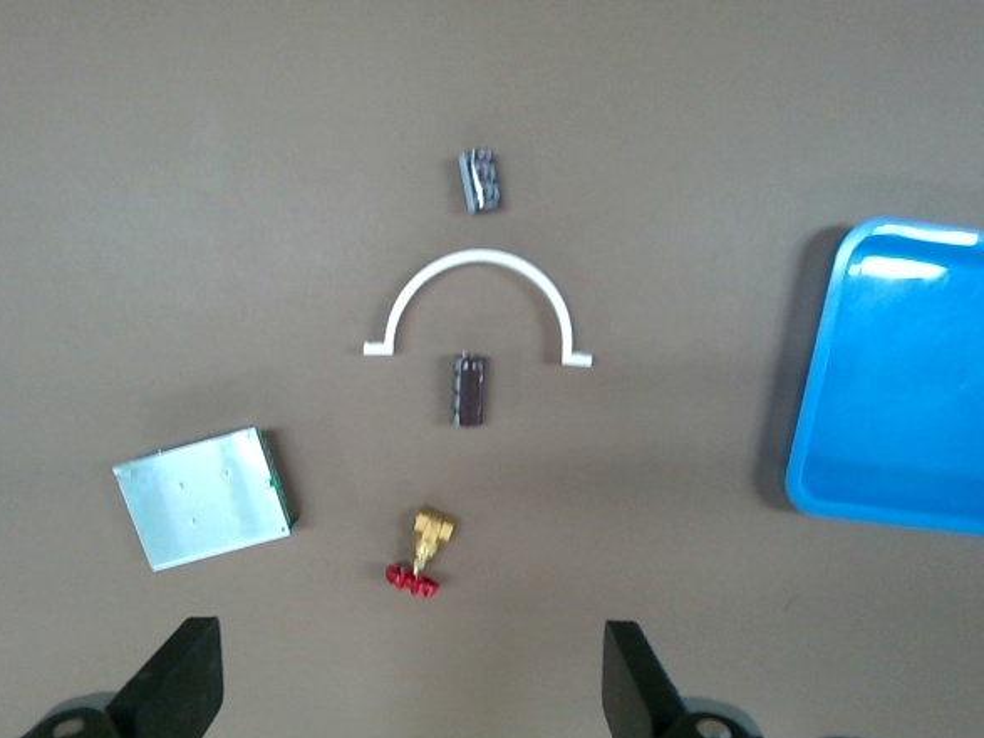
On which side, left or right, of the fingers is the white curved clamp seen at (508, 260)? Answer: That's right.
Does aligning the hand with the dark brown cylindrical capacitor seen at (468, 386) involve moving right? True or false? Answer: true
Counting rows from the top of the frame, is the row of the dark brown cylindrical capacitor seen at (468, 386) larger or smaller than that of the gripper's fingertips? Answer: The row number is smaller for the dark brown cylindrical capacitor seen at (468, 386).
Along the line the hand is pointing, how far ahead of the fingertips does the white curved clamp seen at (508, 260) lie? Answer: The white curved clamp seen at (508, 260): 39.8 centimetres.
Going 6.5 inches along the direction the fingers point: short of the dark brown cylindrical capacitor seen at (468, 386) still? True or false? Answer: true
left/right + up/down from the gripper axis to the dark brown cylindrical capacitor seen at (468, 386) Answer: Move 2.3 centimetres right and 4.7 centimetres up.
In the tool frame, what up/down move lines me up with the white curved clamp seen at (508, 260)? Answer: Shift 15.3 centimetres up.
